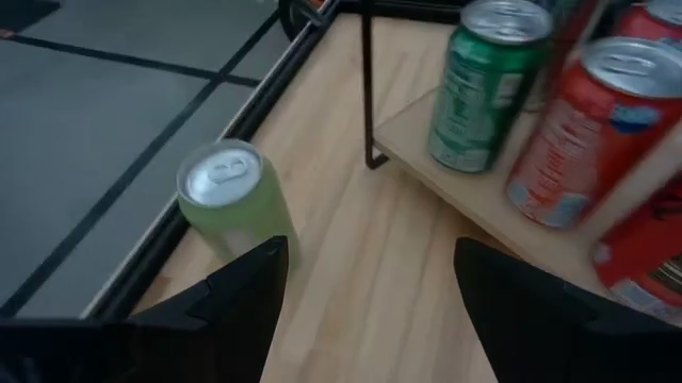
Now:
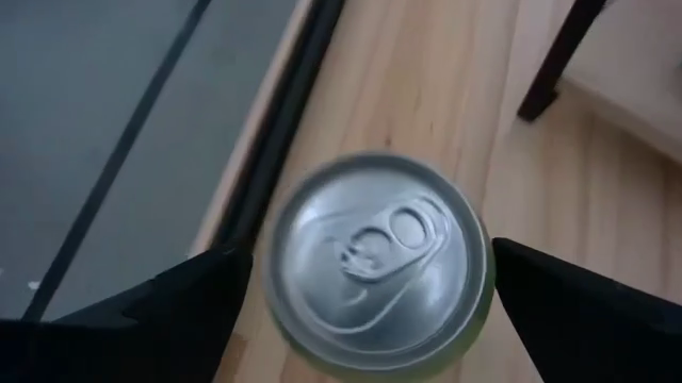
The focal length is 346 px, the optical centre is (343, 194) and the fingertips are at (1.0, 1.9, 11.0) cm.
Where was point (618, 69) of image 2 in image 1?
[399, 140]
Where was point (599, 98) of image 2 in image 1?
[394, 154]
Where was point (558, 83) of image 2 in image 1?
[377, 146]
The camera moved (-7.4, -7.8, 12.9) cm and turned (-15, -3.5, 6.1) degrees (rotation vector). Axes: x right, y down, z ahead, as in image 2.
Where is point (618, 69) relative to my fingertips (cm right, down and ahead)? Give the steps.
Match in image 1: (399, 140)
Lens distortion: small
With the camera's turn undone = (399, 140) rotated by (15, 3.5, -6.1) degrees = (415, 32)
Disparity in x = 415 - 618 = -203 px
Pixels from centre = 415 - 343 = 72 px
Depth = (focal length × move right - pixels from centre × move ahead) / disparity = (346 × (-7.4) - 72 × 12.9) / (-203) = (-2560.4 - 928.8) / (-203) = -3489.2 / (-203) = 17.2 cm
Right of the camera ≈ 13.9 cm
Down from the camera ≈ -6.3 cm
From the fingertips = (right, down, depth) - fingertips = (13.9, -6.3, 17.2) - (1.0, 1.9, 11.0) = (12.9, -8.2, 6.2) cm
Between the fingers? no
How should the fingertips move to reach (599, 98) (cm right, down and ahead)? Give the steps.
Match in image 1: (394, 154)
Lens distortion: small
With the camera's turn undone = (394, 154) rotated by (15, 3.5, -6.1) degrees = (410, 49)
Disparity in x = 410 - 599 = -189 px
Pixels from centre = 410 - 343 = 67 px
Depth = (focal length × move right - pixels from centre × move ahead) / disparity = (346 × (-7.4) - 67 × 12.9) / (-189) = (-2560.4 - 864.3) / (-189) = -3424.7 / (-189) = 18.1 cm
Right of the camera ≈ 13.6 cm
Down from the camera ≈ -5.1 cm
From the fingertips = (right, down, depth) - fingertips = (13.6, -5.1, 18.1) - (1.0, 1.9, 11.0) = (12.6, -7.0, 7.1) cm
Between the fingers? no
